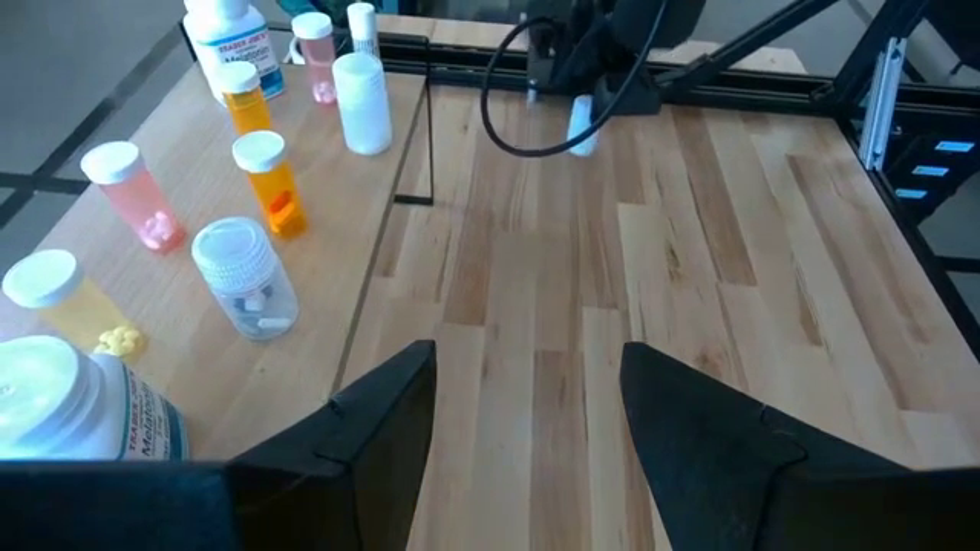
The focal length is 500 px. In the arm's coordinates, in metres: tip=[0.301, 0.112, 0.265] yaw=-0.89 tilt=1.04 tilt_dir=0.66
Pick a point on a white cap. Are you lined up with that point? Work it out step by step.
White cap: pixel (42, 280)
Spot straight below the gripper: below the picture
Offset right in the picture ~ -0.197 m
Offset up in the picture ~ 0.076 m
Picture right, in the arm's axes = (cos(yaw), sin(yaw)) = (cos(-0.89), sin(-0.89)) = (0.629, -0.777)
Picture up, in the arm's axes = (-sin(yaw), cos(yaw)) = (0.777, 0.629)
Move = offset right * picture right + offset up * picture up = -0.197 * (0.629, -0.777) + 0.076 * (0.777, 0.629) = (-0.065, 0.201) m
Target = tip + move = (0.301, 0.112) + (-0.065, 0.201) = (0.236, 0.313) m
Length of the move = sqrt((-0.065)**2 + 0.201**2) = 0.211 m
Lined up (within 0.02 m)? 0.211 >= 0.02, so no
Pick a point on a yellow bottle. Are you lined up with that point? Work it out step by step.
Yellow bottle: pixel (236, 75)
Spot straight below the gripper: below the picture
Offset right in the picture ~ -0.169 m
Offset up in the picture ~ 0.241 m
Picture right, in the arm's axes = (cos(yaw), sin(yaw)) = (cos(-0.89), sin(-0.89)) = (0.629, -0.777)
Picture up, in the arm's axes = (-sin(yaw), cos(yaw)) = (0.777, 0.629)
Move = offset right * picture right + offset up * picture up = -0.169 * (0.629, -0.777) + 0.241 * (0.777, 0.629) = (0.081, 0.283) m
Target = tip + move = (0.301, 0.112) + (0.081, 0.283) = (0.382, 0.395) m
Length of the move = sqrt(0.081**2 + 0.283**2) = 0.294 m
Lined up (within 0.02 m)? 0.294 >= 0.02, so no
